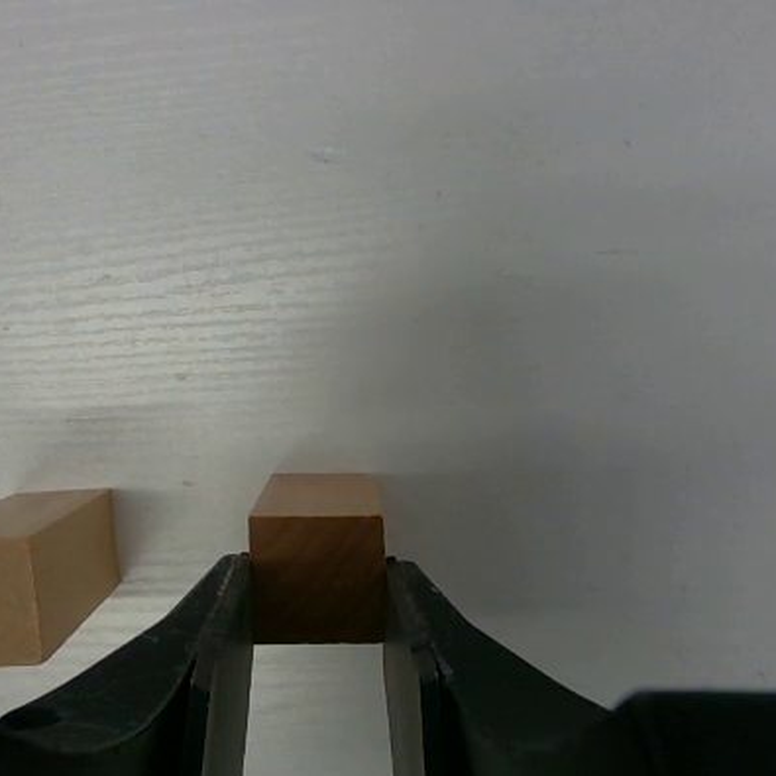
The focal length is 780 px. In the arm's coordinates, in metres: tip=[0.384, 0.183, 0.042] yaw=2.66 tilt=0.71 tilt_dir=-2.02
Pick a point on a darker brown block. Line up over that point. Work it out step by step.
Darker brown block: at (317, 525)
Where the gripper would land: (317, 576)
Gap right in the picture: about 0.001 m
Gap up in the picture: about 0.012 m
Picture right, in the arm's axes = (cos(yaw), sin(yaw)) = (cos(2.66), sin(2.66)) = (-0.886, 0.463)
Picture up, in the arm's axes = (-sin(yaw), cos(yaw)) = (-0.463, -0.886)
Move = gap right * picture right + gap up * picture up = 0.001 * (-0.886, 0.463) + 0.012 * (-0.463, -0.886) = (-0.006, -0.010) m
New position = tip + move = (0.384, 0.183) + (-0.006, -0.010) = (0.378, 0.173) m
Length of the move = sqrt((-0.006)^2 + (-0.010)^2) = 0.012 m
Lined up before moving (within 0.02 m)? 0.012 < 0.02, so yes
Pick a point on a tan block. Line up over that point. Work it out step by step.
Tan block: at (2, 580)
Where the gripper would land: (317, 576)
Gap right in the picture: about -0.056 m
Gap up in the picture: about 0.002 m
Picture right, in the arm's axes = (cos(yaw), sin(yaw)) = (cos(2.66), sin(2.66)) = (-0.886, 0.463)
Picture up, in the arm's axes = (-sin(yaw), cos(yaw)) = (-0.463, -0.886)
Move = gap right * picture right + gap up * picture up = -0.056 * (-0.886, 0.463) + 0.002 * (-0.463, -0.886) = (0.049, -0.028) m
New position = tip + move = (0.384, 0.183) + (0.049, -0.028) = (0.433, 0.155) m
Length of the move = sqrt(0.049^2 + (-0.028)^2) = 0.056 m
Lined up before moving (within 0.02 m)? 0.056 >= 0.02, so no
